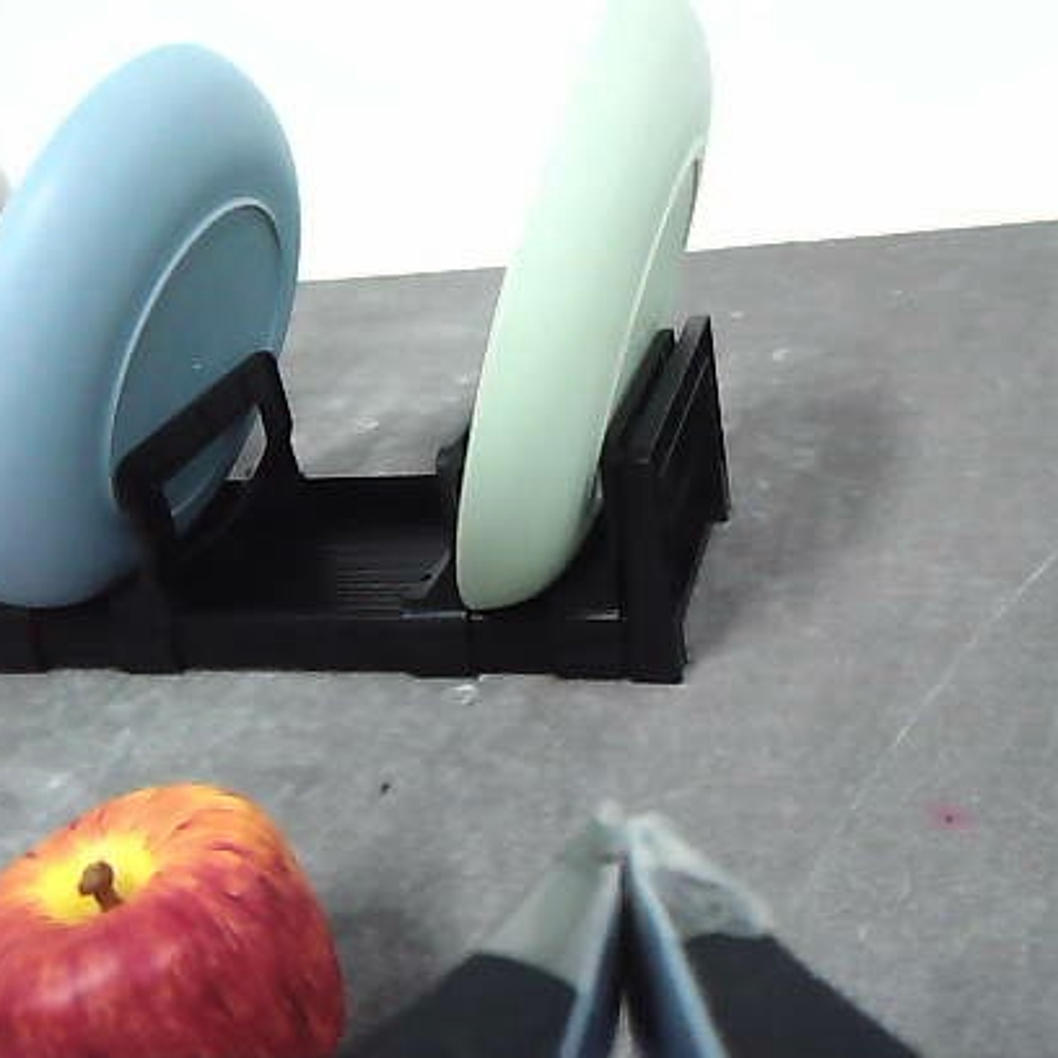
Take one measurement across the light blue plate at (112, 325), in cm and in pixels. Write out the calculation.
Physical span ≈ 18.8 cm
Edges: (11, 605), (228, 61)
Apparent span = √((228 − 11)² + (605 − 61)²) = 586 px
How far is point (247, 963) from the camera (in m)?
0.222
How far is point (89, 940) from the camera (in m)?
0.217
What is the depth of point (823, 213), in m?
0.737
